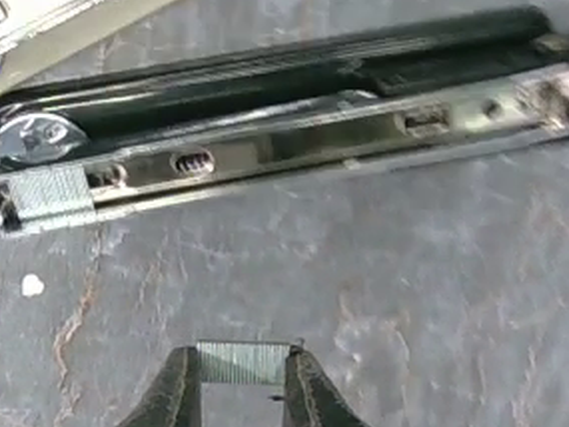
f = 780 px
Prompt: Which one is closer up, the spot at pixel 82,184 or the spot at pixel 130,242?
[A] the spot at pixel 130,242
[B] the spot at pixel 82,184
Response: B

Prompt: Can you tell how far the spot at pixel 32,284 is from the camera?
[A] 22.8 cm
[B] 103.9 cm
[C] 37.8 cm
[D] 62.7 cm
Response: A

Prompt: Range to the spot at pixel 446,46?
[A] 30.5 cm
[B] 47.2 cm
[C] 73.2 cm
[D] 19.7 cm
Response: D

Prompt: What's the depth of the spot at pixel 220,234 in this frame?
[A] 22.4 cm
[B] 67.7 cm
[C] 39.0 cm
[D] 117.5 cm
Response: A

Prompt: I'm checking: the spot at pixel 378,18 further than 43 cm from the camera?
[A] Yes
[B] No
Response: B

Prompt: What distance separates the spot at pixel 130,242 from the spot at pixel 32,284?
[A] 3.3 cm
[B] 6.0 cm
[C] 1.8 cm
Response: A

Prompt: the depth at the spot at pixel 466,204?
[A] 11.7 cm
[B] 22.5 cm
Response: B

